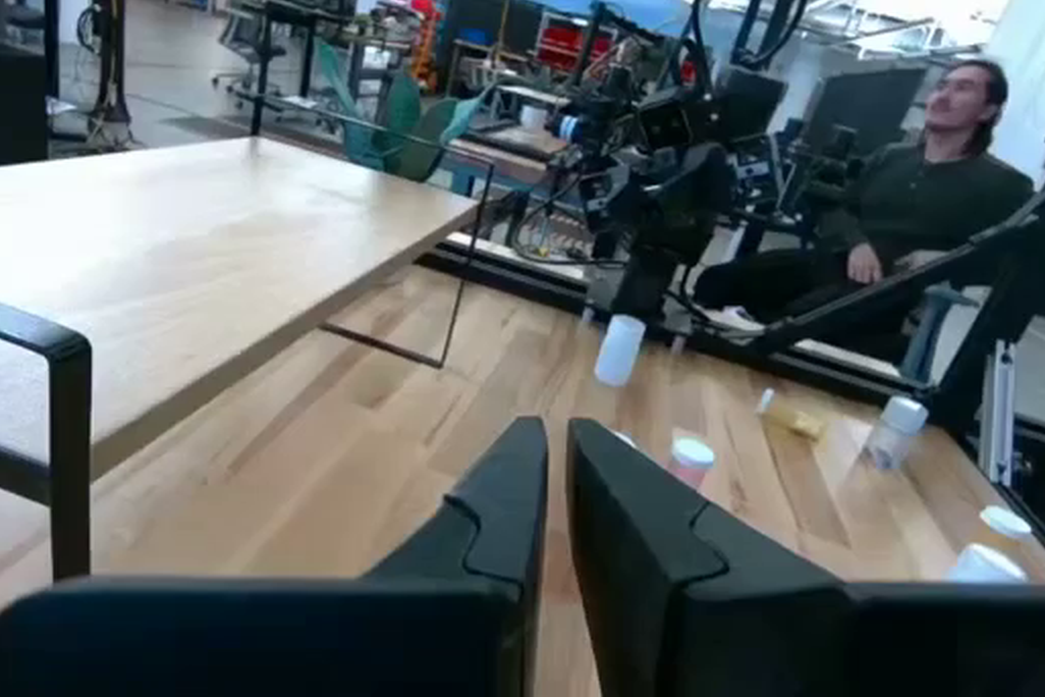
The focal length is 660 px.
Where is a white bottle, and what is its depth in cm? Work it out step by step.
Position in the image: (622, 347)
Edges: (607, 383), (629, 317)
Size in pixels = sqrt((629 - 607)**2 + (383 - 317)**2) = 70 px
Real size ~ 6.5 cm
Distance from the camera = focal length * real size / size in pixels = 660 * 6.5 / 70 = 61.3 cm
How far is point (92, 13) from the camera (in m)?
3.737
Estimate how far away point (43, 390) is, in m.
0.177
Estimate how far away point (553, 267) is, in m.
0.852
